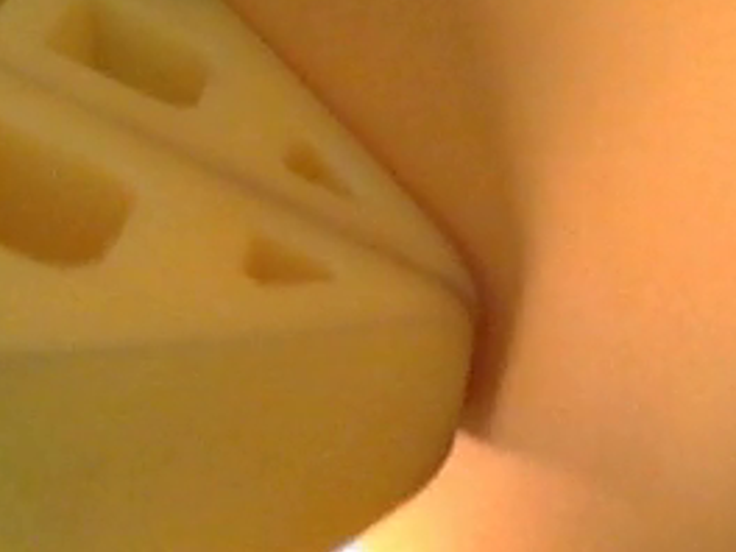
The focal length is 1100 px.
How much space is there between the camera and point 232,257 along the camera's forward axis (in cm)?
6.3

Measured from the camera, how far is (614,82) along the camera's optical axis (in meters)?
0.063

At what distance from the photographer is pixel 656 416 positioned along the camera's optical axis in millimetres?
67

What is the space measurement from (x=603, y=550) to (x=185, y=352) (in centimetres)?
3.4

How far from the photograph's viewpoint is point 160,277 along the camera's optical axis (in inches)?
2.31

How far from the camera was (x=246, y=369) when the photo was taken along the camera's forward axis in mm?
60

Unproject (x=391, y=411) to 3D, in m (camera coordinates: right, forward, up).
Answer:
(0.002, 0.070, -0.009)

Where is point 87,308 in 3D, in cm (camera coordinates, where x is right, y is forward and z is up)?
(-1.3, 5.4, -0.2)

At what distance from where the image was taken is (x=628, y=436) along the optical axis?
0.069 m

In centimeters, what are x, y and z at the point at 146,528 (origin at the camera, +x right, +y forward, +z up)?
(-1.2, 6.1, -1.4)

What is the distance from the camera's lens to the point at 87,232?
66mm

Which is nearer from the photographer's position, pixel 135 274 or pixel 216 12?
pixel 135 274

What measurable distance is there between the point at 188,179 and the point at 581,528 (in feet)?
0.116

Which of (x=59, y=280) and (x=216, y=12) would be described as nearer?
(x=59, y=280)

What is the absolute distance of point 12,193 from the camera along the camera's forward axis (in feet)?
0.214

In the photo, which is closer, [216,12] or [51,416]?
[51,416]

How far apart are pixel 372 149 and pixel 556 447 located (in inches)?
0.98

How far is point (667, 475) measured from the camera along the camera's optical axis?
2.67 inches
